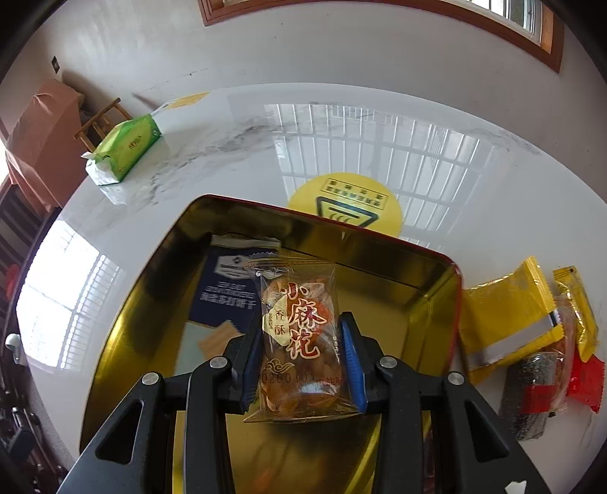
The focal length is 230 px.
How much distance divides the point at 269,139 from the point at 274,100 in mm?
140

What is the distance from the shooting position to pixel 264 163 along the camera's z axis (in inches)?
9.32

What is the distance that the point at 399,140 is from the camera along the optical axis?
0.785 feet

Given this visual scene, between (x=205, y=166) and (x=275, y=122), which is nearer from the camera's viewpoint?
(x=205, y=166)

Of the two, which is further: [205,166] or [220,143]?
[220,143]

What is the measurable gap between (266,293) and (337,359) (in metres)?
0.048

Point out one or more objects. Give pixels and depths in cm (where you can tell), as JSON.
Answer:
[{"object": "clear twist-biscuit packet", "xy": [297, 334]}, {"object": "gold tin", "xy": [379, 258], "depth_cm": 13.1}, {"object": "cracker pack", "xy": [227, 289], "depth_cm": 14.3}]

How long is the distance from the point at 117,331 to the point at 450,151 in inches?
14.38

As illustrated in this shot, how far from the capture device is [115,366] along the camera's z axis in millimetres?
105

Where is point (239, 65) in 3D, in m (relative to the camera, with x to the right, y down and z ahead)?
(-0.288, -0.884, 0.774)

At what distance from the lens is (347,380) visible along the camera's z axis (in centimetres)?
8.8

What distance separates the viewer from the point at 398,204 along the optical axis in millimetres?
189

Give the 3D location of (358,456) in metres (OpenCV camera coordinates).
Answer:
(0.034, 0.119, 0.100)

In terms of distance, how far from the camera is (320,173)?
218mm

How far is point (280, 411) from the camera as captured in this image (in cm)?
8.4

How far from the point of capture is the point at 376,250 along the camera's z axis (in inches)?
4.96

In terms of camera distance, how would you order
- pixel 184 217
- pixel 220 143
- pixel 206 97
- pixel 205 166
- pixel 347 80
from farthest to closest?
pixel 347 80
pixel 206 97
pixel 220 143
pixel 205 166
pixel 184 217

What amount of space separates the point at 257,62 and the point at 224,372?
1.145m
